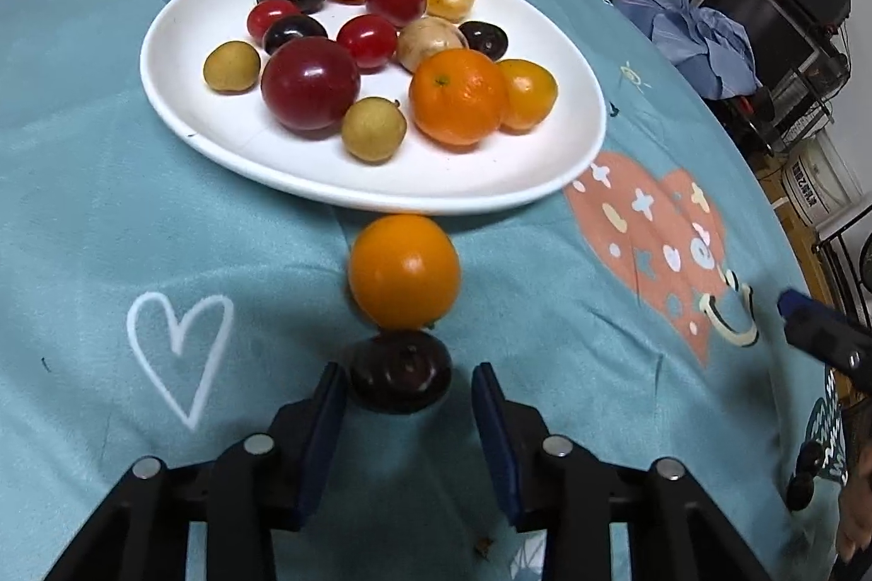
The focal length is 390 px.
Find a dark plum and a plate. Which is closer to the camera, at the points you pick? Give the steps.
Dark plum: at (400, 372), depth ≈ 11.0 cm
Plate: at (567, 151), depth ≈ 16.9 cm
Comparison: 11.0 < 16.9
Closer: dark plum
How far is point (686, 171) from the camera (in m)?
0.226
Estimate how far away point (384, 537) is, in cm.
10.6
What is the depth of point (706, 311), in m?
0.182
